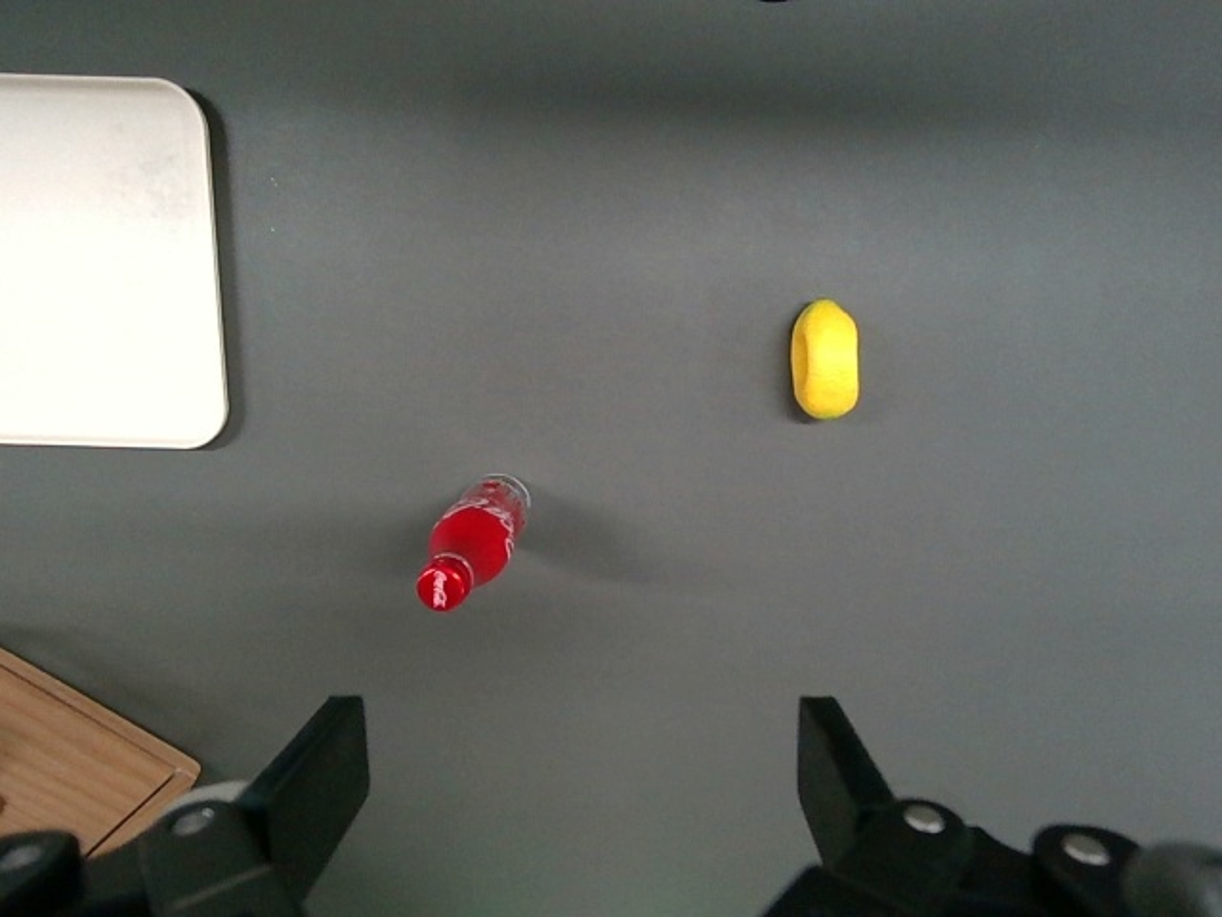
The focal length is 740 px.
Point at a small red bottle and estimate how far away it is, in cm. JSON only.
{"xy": [472, 539], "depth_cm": 44.3}
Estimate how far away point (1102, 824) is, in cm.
63.5
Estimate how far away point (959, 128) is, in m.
0.532
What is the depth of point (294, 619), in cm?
60.6
